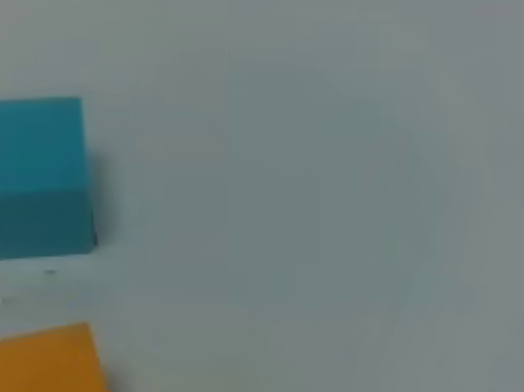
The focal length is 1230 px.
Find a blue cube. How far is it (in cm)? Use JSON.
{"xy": [29, 166], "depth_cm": 41.5}
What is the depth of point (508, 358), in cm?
43.2
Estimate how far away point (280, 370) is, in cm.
42.1
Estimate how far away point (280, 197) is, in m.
0.469
